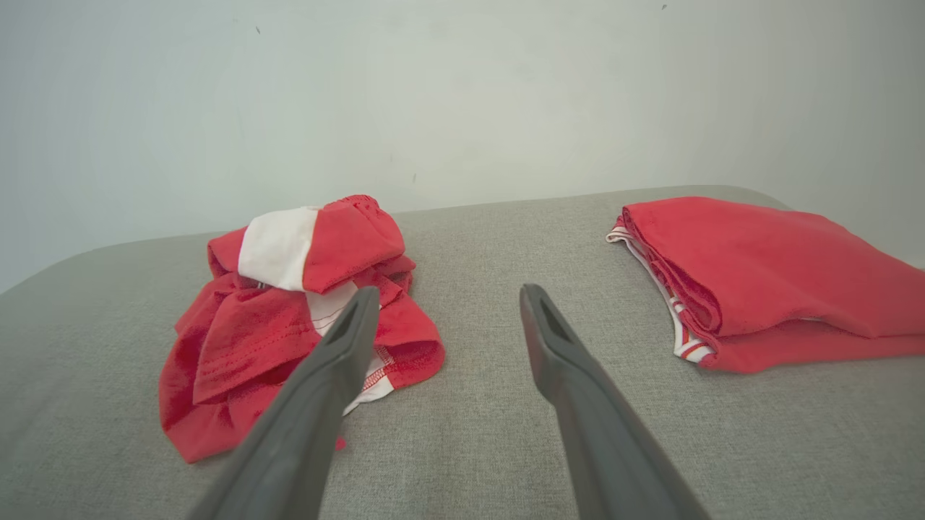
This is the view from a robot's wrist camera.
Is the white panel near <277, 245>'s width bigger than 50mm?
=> no
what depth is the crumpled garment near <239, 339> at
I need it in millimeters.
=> 181mm
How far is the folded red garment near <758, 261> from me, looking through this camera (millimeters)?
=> 233mm
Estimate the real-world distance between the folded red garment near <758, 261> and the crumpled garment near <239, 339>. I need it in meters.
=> 0.322m
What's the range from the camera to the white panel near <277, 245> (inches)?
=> 7.9in
